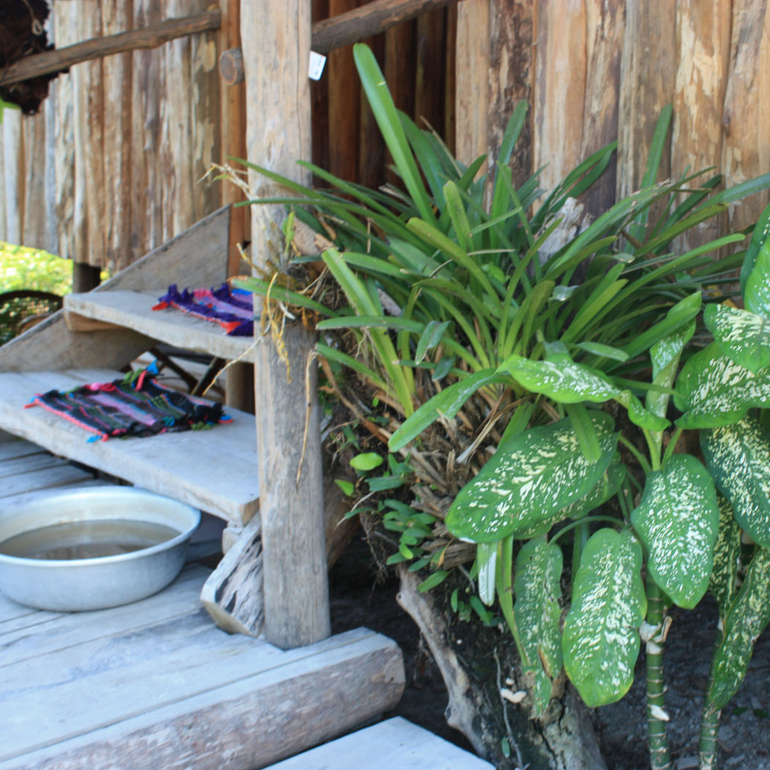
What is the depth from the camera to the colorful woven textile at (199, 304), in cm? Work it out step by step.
Edges: (158, 299), (253, 331)
Real size parallel to the image plane ~ 27.6 cm
Apparent size = sqrt((253 - 158)**2 + (331 - 299)**2) = 100 px
Focal length ~ 950 px
Depth = focal length * real size / apparent size = 950 * 27.6 / 100 = 262.2 cm
